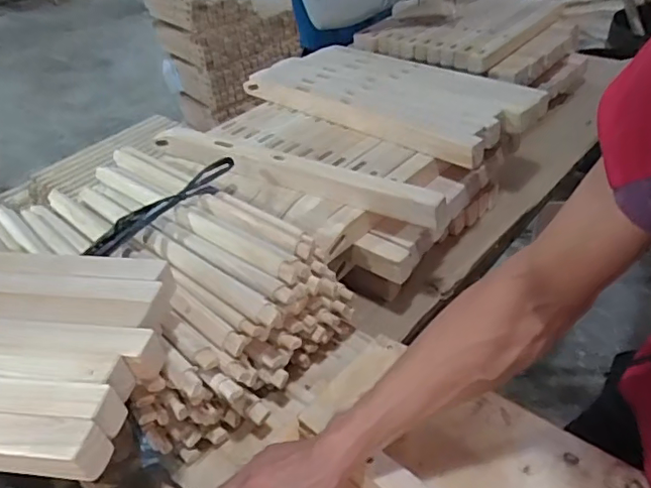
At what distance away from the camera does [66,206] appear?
0.808 metres

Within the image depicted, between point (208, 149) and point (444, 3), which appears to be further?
point (444, 3)

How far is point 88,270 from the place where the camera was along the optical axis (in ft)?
1.927

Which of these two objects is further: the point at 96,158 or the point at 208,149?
the point at 96,158

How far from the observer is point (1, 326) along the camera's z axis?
52.5 centimetres

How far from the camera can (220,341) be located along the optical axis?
0.630 meters

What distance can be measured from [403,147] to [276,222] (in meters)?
0.294

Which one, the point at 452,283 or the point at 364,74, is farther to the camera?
the point at 364,74

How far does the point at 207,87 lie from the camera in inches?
97.03

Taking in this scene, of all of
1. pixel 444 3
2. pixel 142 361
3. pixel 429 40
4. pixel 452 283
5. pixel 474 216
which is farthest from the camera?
pixel 444 3

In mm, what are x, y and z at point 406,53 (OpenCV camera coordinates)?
(172, -405, 1200)

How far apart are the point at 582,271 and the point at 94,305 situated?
435mm

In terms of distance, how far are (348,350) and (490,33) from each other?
792 mm

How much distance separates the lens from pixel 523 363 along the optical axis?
494 millimetres

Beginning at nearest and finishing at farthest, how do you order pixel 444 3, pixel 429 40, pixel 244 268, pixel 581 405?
pixel 244 268, pixel 429 40, pixel 444 3, pixel 581 405

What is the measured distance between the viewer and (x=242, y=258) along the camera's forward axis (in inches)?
27.93

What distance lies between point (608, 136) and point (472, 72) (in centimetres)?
83.1

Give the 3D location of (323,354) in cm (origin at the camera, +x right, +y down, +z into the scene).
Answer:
(-0.3, 15.1, 77.1)

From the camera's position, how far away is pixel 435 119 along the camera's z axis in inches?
36.06

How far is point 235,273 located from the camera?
69.8 centimetres

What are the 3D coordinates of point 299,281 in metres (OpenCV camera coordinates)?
(-0.032, 0.046, 0.683)

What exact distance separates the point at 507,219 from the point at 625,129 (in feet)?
2.323

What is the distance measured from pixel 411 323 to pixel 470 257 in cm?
18.3
